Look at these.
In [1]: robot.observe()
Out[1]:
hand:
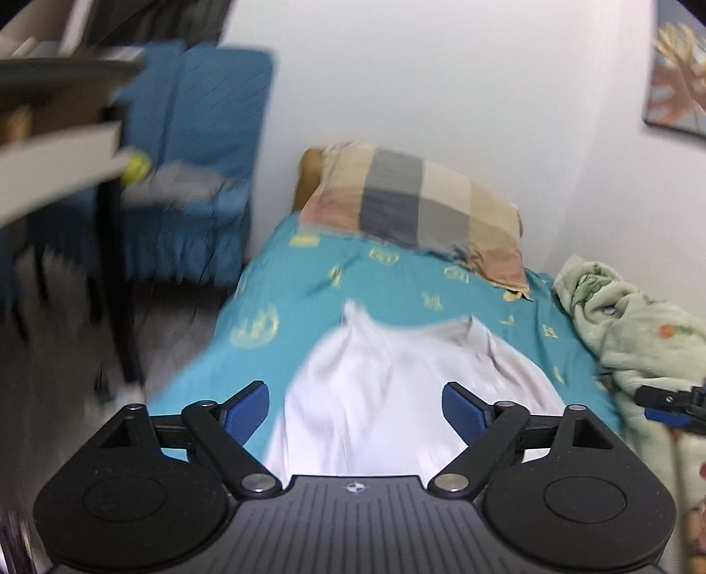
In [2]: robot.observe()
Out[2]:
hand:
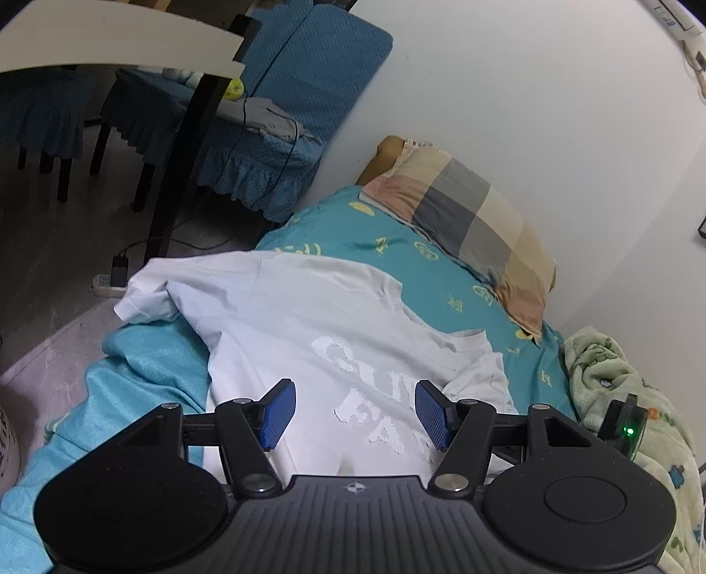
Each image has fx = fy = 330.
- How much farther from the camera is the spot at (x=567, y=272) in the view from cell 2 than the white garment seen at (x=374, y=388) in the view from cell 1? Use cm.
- 87.0 centimeters
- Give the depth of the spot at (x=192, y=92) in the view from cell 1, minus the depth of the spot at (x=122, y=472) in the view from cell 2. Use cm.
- 82.3 centimeters
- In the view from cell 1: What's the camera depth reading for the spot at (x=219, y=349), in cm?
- 41.2 centimeters
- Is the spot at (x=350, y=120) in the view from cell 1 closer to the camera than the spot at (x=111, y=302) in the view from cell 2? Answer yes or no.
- no
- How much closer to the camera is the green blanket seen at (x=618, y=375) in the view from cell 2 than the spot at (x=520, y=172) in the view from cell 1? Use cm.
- 45.2 centimeters
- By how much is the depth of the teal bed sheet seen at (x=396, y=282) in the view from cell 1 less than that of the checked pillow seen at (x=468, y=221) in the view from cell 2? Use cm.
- 26.2 centimeters
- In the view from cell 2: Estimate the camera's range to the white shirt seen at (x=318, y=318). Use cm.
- 36.7 centimeters
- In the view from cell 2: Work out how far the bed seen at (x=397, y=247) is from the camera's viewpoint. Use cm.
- 71.6 centimeters
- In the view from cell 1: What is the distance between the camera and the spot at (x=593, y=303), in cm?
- 72.0 centimeters
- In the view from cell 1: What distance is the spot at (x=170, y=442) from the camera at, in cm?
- 8.5 centimeters
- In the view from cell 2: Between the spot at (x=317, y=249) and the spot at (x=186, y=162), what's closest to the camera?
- the spot at (x=317, y=249)
